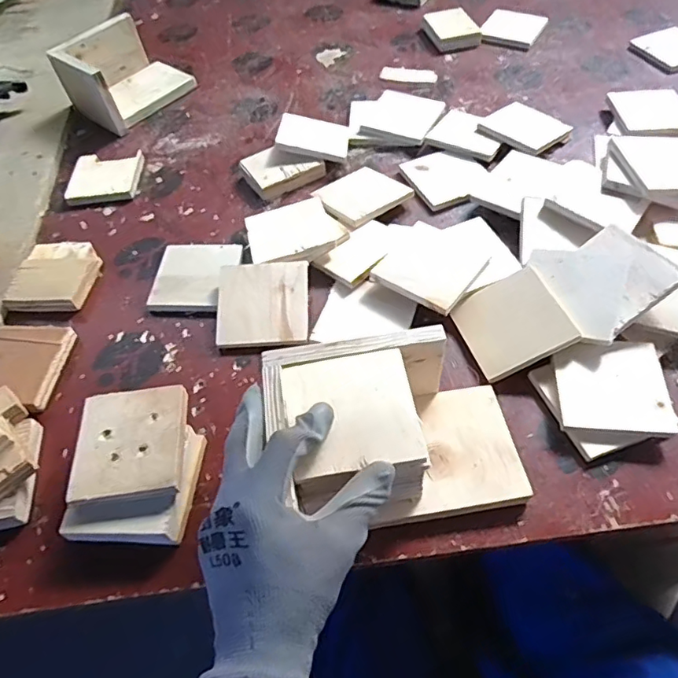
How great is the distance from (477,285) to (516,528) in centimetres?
22.9

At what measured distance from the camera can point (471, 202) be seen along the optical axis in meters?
0.62

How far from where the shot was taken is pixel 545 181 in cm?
59.5

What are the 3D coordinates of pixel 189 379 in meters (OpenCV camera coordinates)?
(-0.143, 0.039, 0.510)

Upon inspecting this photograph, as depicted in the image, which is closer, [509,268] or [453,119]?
[509,268]

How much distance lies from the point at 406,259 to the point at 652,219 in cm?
26.9

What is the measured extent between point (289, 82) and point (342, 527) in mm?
712

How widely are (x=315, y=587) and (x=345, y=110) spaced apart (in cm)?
64.2

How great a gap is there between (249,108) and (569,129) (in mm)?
443

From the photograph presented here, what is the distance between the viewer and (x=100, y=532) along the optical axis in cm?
40.5

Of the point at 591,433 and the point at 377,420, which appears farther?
the point at 591,433

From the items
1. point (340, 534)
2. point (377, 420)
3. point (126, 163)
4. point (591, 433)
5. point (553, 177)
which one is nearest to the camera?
point (340, 534)

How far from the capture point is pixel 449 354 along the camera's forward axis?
0.51 m

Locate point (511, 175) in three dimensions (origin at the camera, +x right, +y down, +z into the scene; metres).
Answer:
(0.201, -0.190, 0.620)

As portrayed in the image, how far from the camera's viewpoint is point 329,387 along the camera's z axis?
39.3cm

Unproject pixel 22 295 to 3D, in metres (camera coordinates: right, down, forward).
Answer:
(-0.340, -0.047, 0.573)

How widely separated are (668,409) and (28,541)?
53.3 centimetres

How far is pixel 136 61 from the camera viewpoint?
827 millimetres

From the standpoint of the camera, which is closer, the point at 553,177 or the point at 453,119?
the point at 553,177

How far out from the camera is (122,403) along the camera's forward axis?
1.460 feet

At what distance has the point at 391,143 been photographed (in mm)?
699

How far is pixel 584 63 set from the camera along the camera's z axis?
0.80 metres

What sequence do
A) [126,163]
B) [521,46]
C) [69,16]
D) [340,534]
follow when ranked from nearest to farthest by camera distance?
[340,534]
[126,163]
[521,46]
[69,16]
